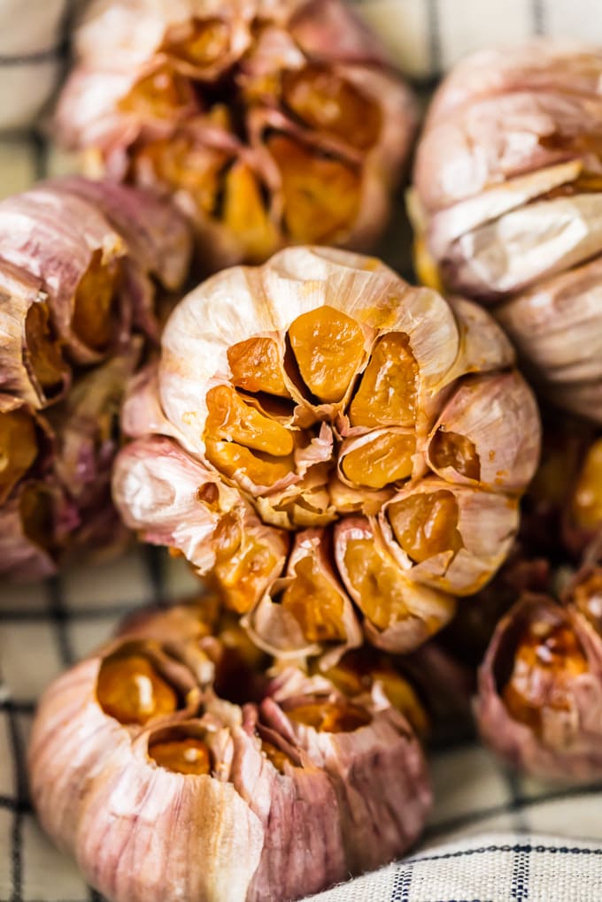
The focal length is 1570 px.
How far does the camera sit from the caramelized garlic clove at pixel (449,534)?
A: 191 mm
B: 414 mm
C: 88 mm
=> A
What's the depth to the garlic clove at pixel (385,591)?
A: 193 mm
B: 113 mm
=> A
Set the gripper width for the caramelized garlic clove at pixel (449,534): how wide is it?
A: 136 mm
B: 67 mm
C: 16 mm
D: 33 mm
=> C
